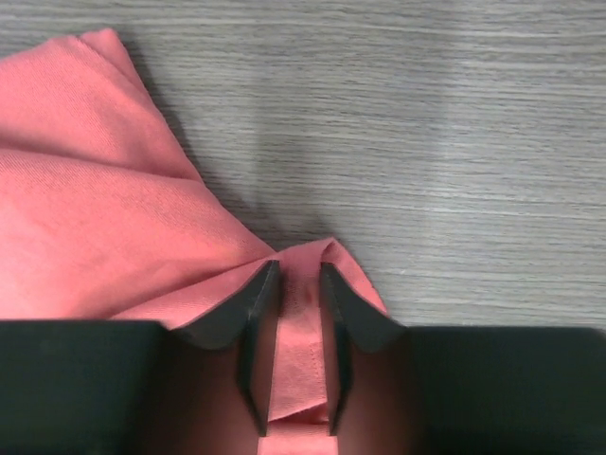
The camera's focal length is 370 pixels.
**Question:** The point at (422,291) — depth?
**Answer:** 17.8 cm

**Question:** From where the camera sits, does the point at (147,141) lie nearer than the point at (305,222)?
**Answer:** yes

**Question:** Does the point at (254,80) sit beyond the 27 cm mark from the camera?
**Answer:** no

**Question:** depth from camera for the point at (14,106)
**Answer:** 14.0 cm

